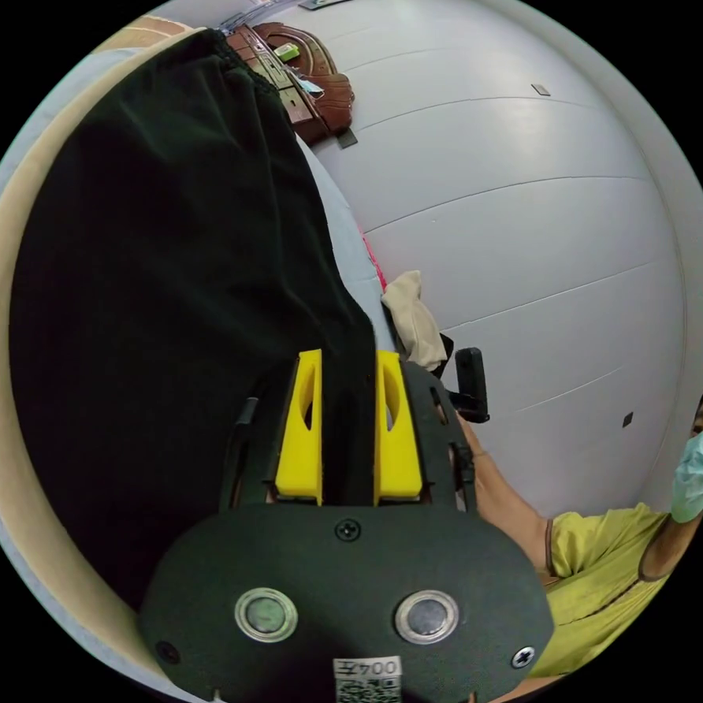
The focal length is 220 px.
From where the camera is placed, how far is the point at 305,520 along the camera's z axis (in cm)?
4.6

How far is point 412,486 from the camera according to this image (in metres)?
0.061

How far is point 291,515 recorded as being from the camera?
4.6 cm

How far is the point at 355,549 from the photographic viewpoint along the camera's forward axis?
4.0cm

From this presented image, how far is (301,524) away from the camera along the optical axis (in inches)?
1.77

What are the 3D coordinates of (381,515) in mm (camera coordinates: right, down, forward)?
(8, 42, 47)

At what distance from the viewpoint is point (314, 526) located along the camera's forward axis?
45 millimetres

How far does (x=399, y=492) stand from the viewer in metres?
0.060

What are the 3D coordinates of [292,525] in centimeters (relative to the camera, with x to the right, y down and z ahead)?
(-1.5, 4.4, 4.5)

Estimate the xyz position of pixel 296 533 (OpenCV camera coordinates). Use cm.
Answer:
(-1.4, 4.5, 4.3)

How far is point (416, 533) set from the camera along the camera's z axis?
4.3 centimetres

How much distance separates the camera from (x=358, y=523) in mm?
46
